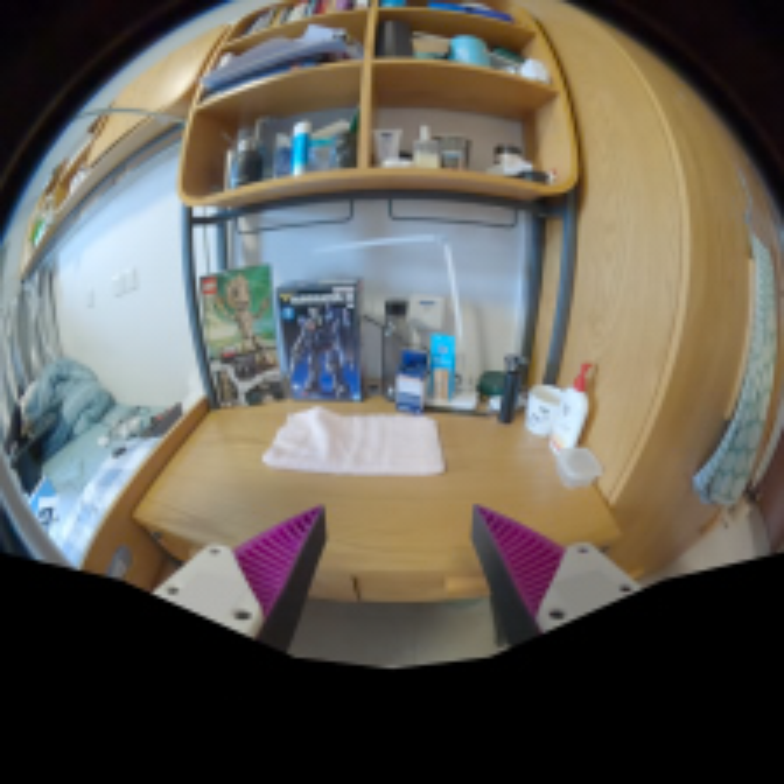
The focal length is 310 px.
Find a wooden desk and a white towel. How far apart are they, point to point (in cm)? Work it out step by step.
Wooden desk: pixel (334, 526), depth ≈ 44.6 cm
White towel: pixel (355, 442), depth ≈ 62.4 cm
Offset in the image plane ≈ 10.9 cm
Depth offset = 62.4 - 44.6 = 17.8 cm
Distance = √(offset in the image plane² + depth offset²) = √(10.9² + 17.8²) = 20.9 cm
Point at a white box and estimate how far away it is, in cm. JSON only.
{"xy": [558, 418], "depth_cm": 57.6}
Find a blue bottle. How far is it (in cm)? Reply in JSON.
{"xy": [442, 365], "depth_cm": 71.7}
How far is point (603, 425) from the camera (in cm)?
49.1
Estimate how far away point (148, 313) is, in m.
0.864
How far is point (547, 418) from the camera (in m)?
0.615
